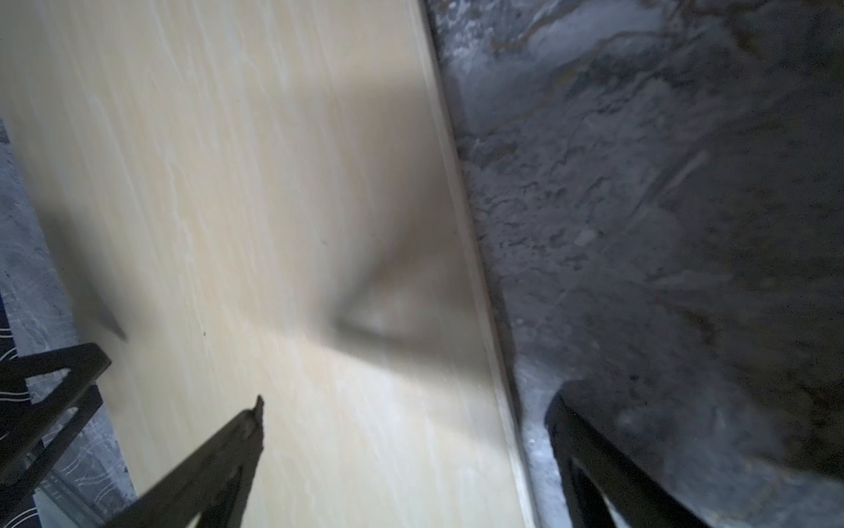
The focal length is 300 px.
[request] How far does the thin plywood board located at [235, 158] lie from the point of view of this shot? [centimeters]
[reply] 11.6
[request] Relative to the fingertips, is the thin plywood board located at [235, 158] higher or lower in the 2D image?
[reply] higher
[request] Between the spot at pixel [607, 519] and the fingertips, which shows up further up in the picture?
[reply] the fingertips
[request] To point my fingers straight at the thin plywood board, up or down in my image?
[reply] up
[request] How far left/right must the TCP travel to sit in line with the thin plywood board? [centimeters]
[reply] left by 6.9
